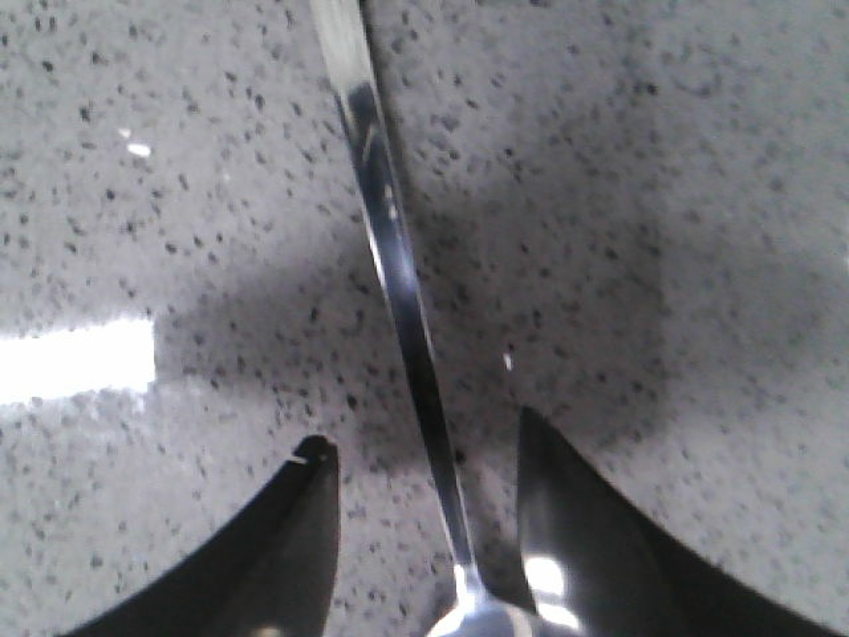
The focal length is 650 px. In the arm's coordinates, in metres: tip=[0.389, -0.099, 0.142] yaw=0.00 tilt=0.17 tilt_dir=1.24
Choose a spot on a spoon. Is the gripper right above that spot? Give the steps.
Spoon: at (479, 613)
Going straight down, the gripper lands at: (428, 423)
Gap right in the image ≈ 0.011 m
Gap up in the image ≈ -0.049 m
Image right, in the arm's axes = (cos(yaw), sin(yaw)) = (cos(0.00), sin(0.00)) = (1.000, 0.000)
Image up, in the arm's axes = (-sin(yaw), cos(yaw)) = (0.000, 1.000)
Move = gap right * image right + gap up * image up = 0.011 * (1.000, 0.000) + (-0.049) * (0.000, 1.000) = (0.011, -0.049) m
Target = tip + move = (0.389, -0.099) + (0.011, -0.049) = (0.400, -0.148) m
Length of the move = sqrt(0.011^2 + (-0.049)^2) = 0.050 m
Lined up (within 0.02 m)? 0.050 >= 0.02, so no
